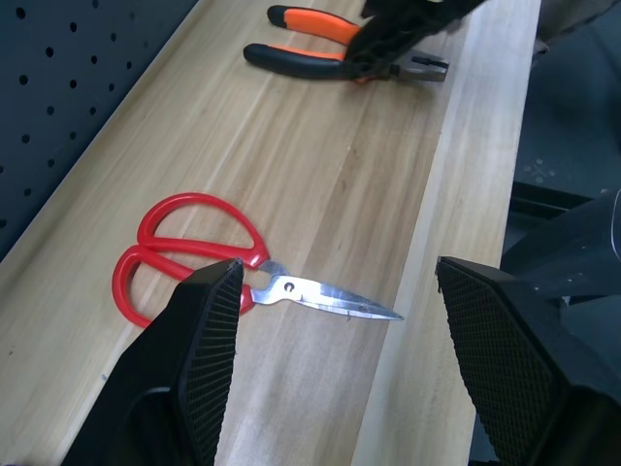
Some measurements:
Report the depth value at the spot at (482, 122).
Answer: It's 27.5 cm away.
Find the scissors and give the pixel.
Answer: (194, 243)
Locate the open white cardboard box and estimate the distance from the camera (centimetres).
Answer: I don't see an open white cardboard box.
